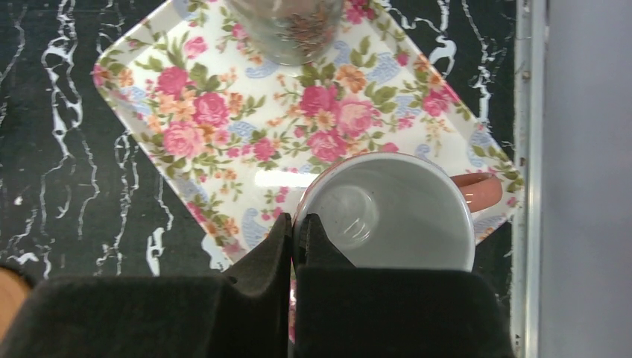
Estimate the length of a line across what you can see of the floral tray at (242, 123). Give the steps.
Actual size: about 21.3 cm
Edges: (199, 221), (415, 46)
Apparent size = sqrt((415 - 199)^2 + (221 - 46)^2) = 278 px
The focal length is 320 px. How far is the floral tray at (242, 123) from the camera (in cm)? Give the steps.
Depth = focal length * actual size / apparent size = 320 * 21.3 / 278 = 24.5 cm
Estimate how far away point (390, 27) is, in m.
0.250
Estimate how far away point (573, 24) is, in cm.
26.0
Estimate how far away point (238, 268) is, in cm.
8.4
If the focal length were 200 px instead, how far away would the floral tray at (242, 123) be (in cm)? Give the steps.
Depth = focal length * actual size / apparent size = 200 * 21.3 / 278 = 15.3 cm
